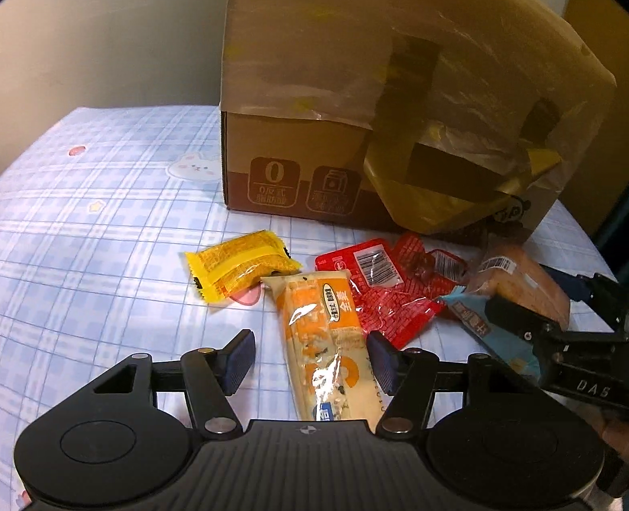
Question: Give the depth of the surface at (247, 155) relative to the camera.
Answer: 198 mm

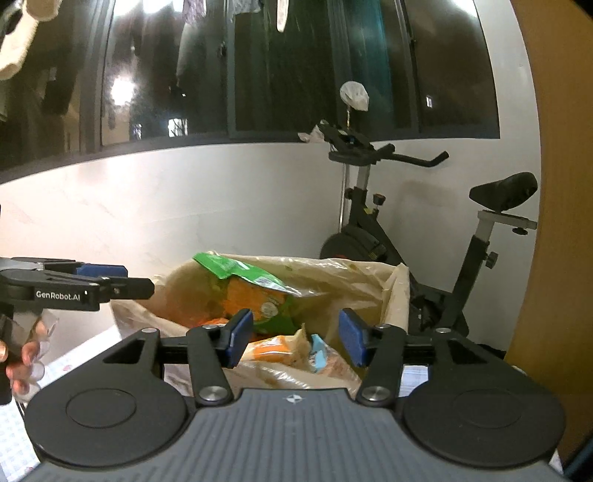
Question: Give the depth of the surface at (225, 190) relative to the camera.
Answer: 1253 mm

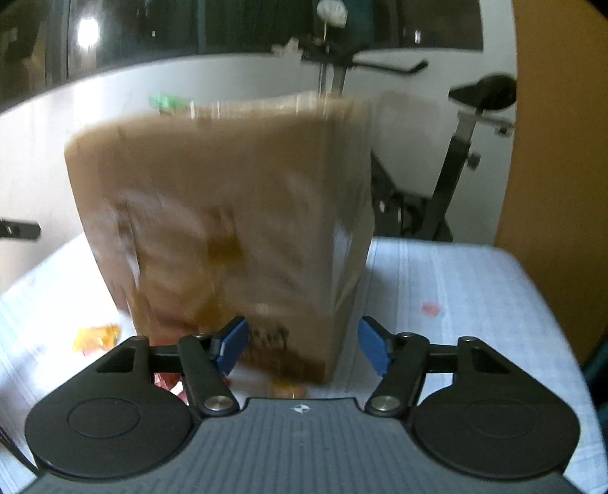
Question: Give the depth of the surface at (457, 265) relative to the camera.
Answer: 365 mm

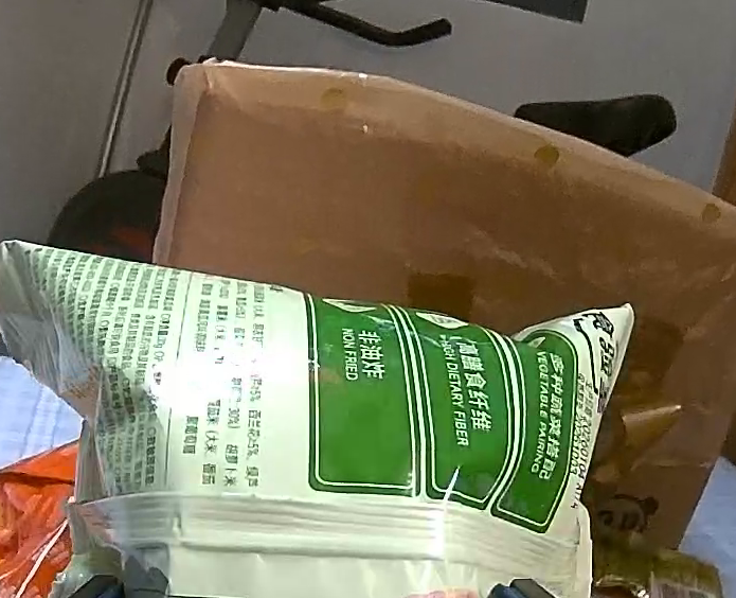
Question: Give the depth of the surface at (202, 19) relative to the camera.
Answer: 1327 mm

